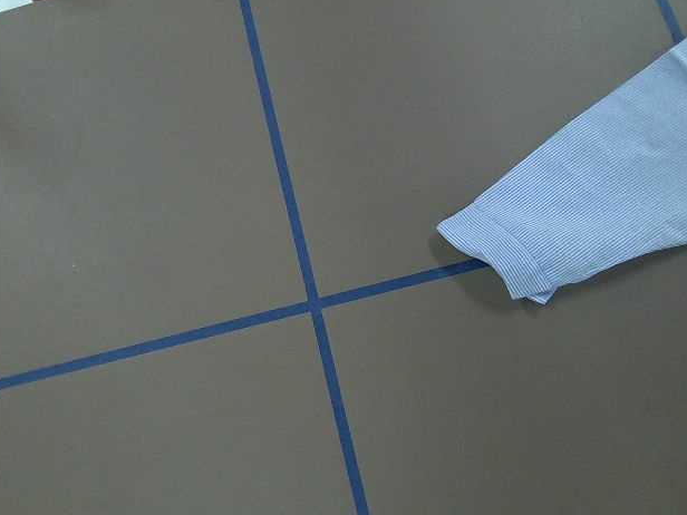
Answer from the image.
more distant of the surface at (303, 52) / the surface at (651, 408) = the surface at (303, 52)
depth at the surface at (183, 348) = 47.1 centimetres
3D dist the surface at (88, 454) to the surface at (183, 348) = 12.4 centimetres
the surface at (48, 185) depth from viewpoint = 51.3 centimetres
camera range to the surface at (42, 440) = 46.4 centimetres
